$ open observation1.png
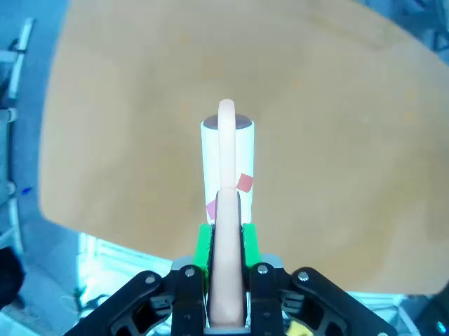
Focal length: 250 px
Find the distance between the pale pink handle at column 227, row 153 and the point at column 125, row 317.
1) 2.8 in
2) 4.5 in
2) 4.5 in
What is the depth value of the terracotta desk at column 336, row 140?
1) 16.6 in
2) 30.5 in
1) 16.6 in
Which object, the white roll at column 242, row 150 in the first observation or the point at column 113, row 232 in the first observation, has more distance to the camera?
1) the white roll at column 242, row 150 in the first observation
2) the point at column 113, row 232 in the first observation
2) the point at column 113, row 232 in the first observation
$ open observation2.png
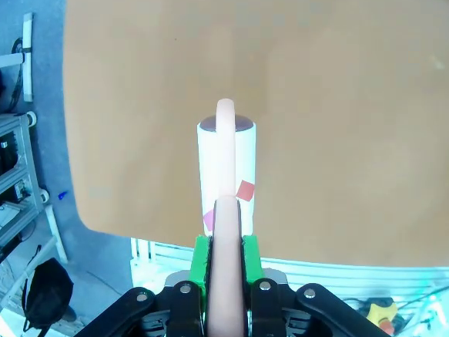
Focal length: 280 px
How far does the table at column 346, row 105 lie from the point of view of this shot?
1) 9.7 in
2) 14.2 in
2) 14.2 in
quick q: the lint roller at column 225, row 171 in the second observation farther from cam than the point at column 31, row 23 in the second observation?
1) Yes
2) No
2) No
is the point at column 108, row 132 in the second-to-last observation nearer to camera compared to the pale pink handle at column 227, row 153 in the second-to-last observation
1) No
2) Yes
1) No
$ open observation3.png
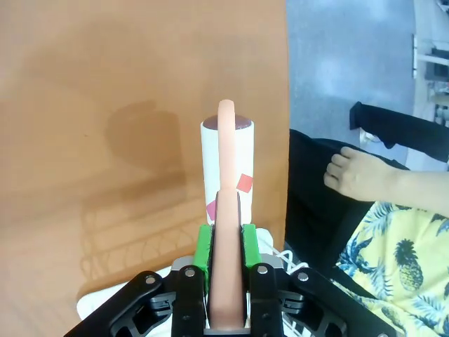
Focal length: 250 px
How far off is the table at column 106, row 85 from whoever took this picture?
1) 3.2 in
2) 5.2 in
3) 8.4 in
3) 8.4 in
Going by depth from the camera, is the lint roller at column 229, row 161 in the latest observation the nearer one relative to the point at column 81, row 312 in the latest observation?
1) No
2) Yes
2) Yes
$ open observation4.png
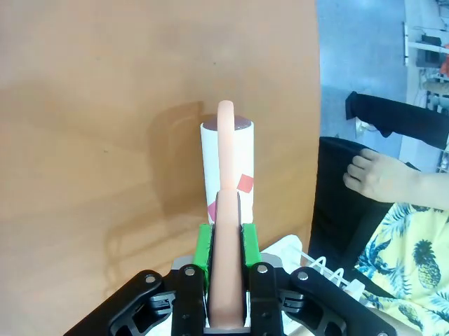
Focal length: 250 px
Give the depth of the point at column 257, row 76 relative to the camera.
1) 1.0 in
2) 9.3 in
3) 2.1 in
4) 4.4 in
2) 9.3 in
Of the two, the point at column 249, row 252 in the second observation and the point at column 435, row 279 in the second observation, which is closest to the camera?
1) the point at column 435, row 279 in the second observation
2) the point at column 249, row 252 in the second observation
2) the point at column 249, row 252 in the second observation
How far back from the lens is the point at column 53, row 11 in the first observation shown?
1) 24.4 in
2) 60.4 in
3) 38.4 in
3) 38.4 in
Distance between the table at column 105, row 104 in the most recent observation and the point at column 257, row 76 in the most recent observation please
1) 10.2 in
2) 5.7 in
2) 5.7 in
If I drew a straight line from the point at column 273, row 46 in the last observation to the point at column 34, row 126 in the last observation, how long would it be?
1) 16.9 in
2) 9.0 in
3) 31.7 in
2) 9.0 in
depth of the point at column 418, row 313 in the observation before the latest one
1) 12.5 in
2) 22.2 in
1) 12.5 in
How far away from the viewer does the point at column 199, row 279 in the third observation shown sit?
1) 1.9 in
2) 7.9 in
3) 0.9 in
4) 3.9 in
4) 3.9 in
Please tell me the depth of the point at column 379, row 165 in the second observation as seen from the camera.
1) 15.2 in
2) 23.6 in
1) 15.2 in
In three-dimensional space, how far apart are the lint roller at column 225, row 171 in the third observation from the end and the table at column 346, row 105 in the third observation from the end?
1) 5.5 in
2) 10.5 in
2) 10.5 in
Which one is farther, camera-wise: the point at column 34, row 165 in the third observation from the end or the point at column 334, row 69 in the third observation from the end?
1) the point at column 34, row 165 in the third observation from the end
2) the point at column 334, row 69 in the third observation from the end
1) the point at column 34, row 165 in the third observation from the end
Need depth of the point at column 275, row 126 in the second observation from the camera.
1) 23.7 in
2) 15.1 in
2) 15.1 in
